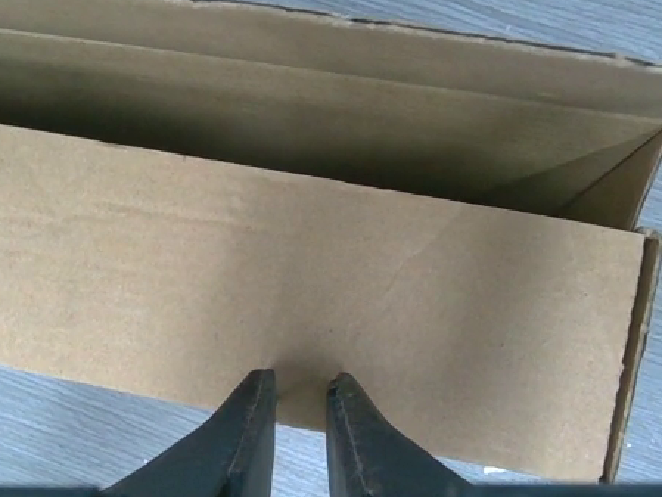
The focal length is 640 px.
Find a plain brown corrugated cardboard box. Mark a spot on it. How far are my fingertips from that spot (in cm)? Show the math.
Where the fingertips would meet: pixel (295, 388), depth ≈ 14.9 cm
Plain brown corrugated cardboard box: pixel (319, 195), depth ≈ 14.8 cm
Ahead = object depth − fingertip depth = 14.8 − 14.9 = -0.1 cm
Right of the fingertips ≈ 0.5 cm
Down from the fingertips ≈ -4.5 cm
Straight-line distance = √(ahead² + right² + down²) = √((-0.1)² + 0.5² + (-4.5)²) = 4.5 cm
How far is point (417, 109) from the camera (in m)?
0.158
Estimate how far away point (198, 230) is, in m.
0.151
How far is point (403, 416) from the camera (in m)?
0.148
